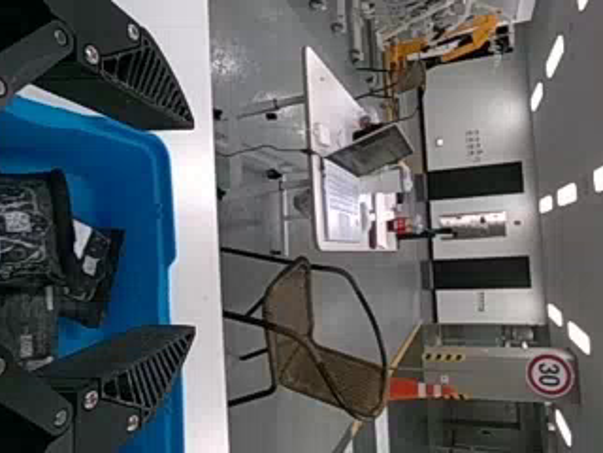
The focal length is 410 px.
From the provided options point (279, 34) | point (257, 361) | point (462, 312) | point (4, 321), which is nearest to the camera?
point (4, 321)

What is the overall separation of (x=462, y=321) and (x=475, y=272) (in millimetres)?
966

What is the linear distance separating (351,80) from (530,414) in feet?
19.222

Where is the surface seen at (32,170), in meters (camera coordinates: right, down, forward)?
(-0.225, -0.047, 0.361)

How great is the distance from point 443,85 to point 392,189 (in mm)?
6647

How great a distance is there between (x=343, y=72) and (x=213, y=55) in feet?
7.286

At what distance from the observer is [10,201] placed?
29.3cm

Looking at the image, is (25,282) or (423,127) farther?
(423,127)

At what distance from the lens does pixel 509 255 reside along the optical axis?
7013mm

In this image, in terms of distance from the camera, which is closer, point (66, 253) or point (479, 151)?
point (66, 253)

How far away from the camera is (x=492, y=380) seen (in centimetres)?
549.8

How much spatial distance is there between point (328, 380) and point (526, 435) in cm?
669.5

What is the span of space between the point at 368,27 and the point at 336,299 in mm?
3397

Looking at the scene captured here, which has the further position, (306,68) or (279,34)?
(279,34)

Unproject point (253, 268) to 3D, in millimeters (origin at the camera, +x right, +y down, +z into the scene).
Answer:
(-249, 225, 2198)

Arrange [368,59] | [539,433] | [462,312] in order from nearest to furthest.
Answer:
1. [368,59]
2. [539,433]
3. [462,312]

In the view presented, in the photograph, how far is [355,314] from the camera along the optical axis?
4.076 meters

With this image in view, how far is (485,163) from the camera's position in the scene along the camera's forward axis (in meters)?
7.061

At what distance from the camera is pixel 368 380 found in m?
1.629

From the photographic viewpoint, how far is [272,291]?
1.433m

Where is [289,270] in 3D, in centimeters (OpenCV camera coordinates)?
(-4.3, 16.7, 155.5)

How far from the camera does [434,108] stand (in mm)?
7393

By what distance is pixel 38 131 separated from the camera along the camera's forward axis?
308 millimetres
